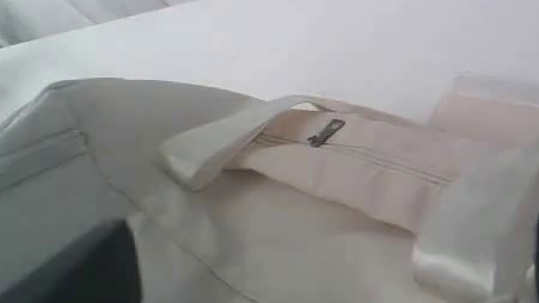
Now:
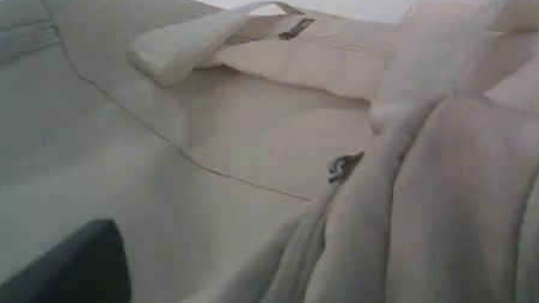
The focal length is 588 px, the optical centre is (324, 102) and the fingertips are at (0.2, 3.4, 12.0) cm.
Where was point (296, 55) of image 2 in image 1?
[328, 167]
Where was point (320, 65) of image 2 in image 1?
[355, 182]
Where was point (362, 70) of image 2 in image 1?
[400, 194]
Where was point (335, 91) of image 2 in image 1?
[372, 215]
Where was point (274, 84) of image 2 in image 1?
[305, 195]
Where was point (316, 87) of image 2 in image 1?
[350, 207]
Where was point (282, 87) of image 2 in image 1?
[313, 199]
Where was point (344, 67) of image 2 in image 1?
[381, 188]
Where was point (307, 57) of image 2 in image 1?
[340, 171]
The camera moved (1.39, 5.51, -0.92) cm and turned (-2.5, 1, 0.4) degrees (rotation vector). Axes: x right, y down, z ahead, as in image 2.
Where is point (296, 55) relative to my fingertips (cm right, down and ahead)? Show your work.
In image 1: (328, 167)
Lens distortion: small
Corrected for the turn = (328, 167) rotated by (2.5, -1, -0.4) degrees = (318, 141)
Shift in y = 141 - 55 = 86 px
Pixels from centre = 141 - 102 = 39 px
Depth = (focal length · move down - pixels from centre · move ahead) / shift = (588 · 5.51 - 39 · (-0.92)) / 86 = (3239.88 - (-35.88)) / 86 = 3275.76 / 86 = 38.1 cm
Right of the camera = (x - centre x) · depth / focal length = (296 - 324) · 38.1 / 588 = -1.8 cm
Down from the camera = (y - centre y) · depth / focal length = (55 - 102) · 38.1 / 588 = -3.0 cm
Offset = (right, down, depth) - fingertips = (-1.8, -3.0, 38.1) - (0.2, 3.4, 12.0) = (-2.0, -6.4, 26.1) cm
Would the fingertips close on that exact spot? no
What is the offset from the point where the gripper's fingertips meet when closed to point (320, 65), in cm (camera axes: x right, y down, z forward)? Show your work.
In image 1: (355, 182)
Lens distortion: small
Corrected for the turn = (355, 182) rotated by (2.5, -1, -0.4) degrees = (345, 156)
Shift in y = 156 - 65 = 91 px
Pixels from centre = 156 - 102 = 54 px
Depth = (focal length · move down - pixels from centre · move ahead) / shift = (588 · 5.51 - 54 · (-0.92)) / 91 = (3239.88 - (-49.68)) / 91 = 3289.56 / 91 = 36.1 cm
Right of the camera = (x - centre x) · depth / focal length = (320 - 324) · 36.1 / 588 = -0.2 cm
Down from the camera = (y - centre y) · depth / focal length = (65 - 102) · 36.1 / 588 = -2.3 cm
Offset = (right, down, depth) - fingertips = (-0.2, -2.3, 36.1) - (0.2, 3.4, 12.0) = (-0.4, -5.7, 24.1) cm
Would the fingertips close on that exact spot? no
